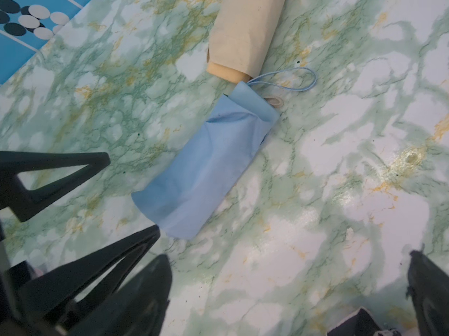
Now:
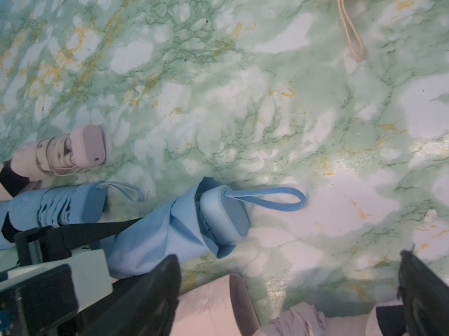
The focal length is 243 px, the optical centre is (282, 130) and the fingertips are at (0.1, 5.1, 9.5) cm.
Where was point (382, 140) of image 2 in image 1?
[298, 186]
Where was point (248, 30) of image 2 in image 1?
[175, 132]
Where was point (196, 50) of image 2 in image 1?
[133, 161]
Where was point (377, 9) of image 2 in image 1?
[267, 92]
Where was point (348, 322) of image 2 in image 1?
out of view
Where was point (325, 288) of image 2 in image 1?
out of view
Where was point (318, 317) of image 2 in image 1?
out of view
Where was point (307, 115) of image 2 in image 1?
[238, 186]
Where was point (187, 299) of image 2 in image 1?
out of view
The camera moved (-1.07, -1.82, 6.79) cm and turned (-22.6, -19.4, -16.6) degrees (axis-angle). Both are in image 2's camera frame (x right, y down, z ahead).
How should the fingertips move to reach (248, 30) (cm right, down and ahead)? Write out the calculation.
In image 1: (175, 132)
Lens distortion: small, but non-square pixels can throw off triangulation
Depth by eye: about 25.3 cm
Right of the camera: about -3.6 cm
Down from the camera: about -9.8 cm
Offset = (right, down, depth) - fingertips = (-3.6, -9.8, 25.3) - (0.1, 5.1, 9.5) = (-3.7, -14.9, 15.8) cm
Is that point where the fingertips would close? no
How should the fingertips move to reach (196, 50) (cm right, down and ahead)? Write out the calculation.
In image 1: (133, 161)
Lens distortion: small, but non-square pixels can throw off triangulation
Depth by eye: about 27.7 cm
Right of the camera: about -9.9 cm
Down from the camera: about -8.6 cm
Offset = (right, down, depth) - fingertips = (-9.9, -8.6, 27.7) - (0.1, 5.1, 9.5) = (-10.0, -13.7, 18.2) cm
Is that point where the fingertips would close? no
